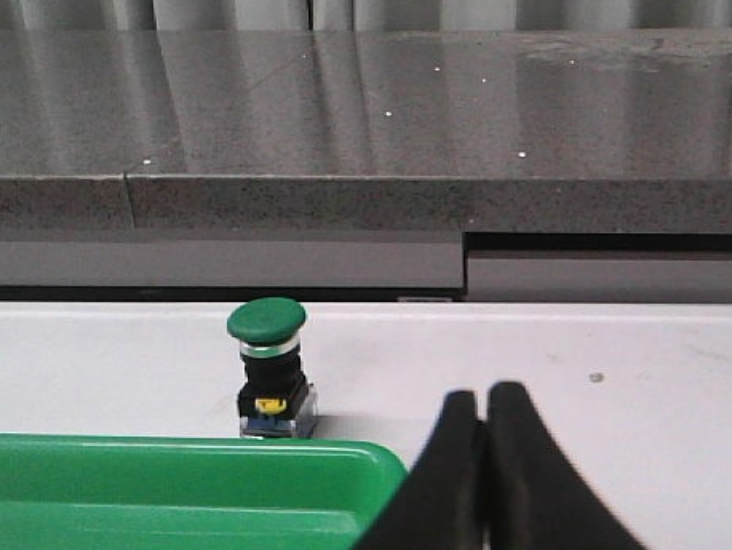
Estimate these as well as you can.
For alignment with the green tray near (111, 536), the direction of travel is left.
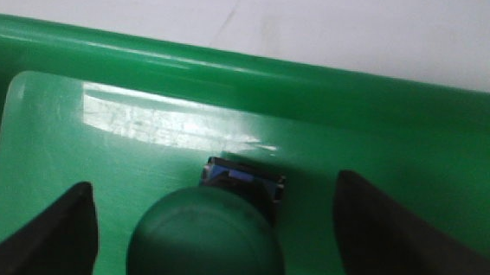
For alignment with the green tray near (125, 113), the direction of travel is left.
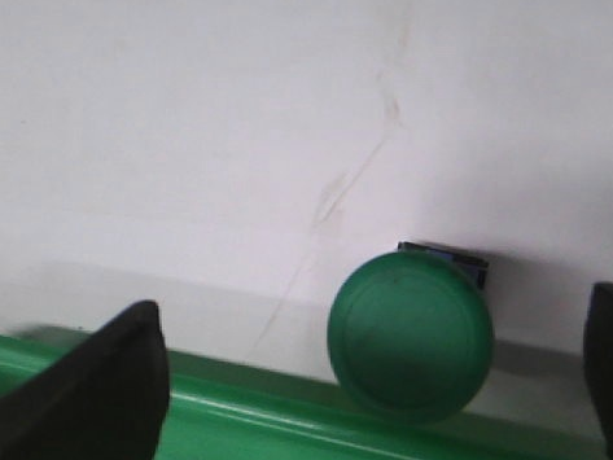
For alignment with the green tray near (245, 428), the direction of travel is left.
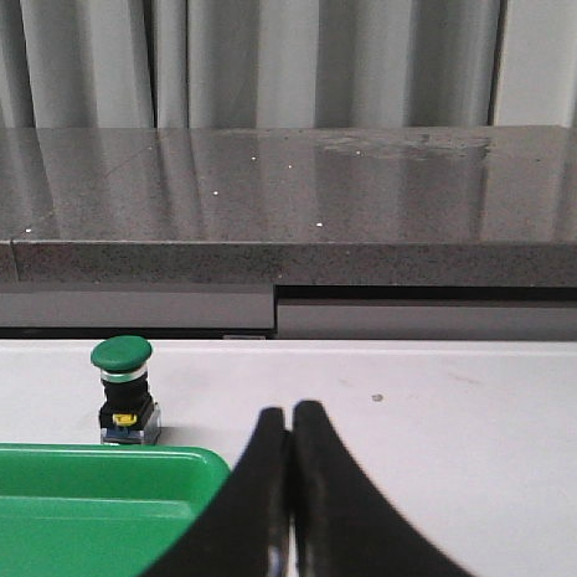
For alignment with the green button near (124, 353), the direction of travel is left.
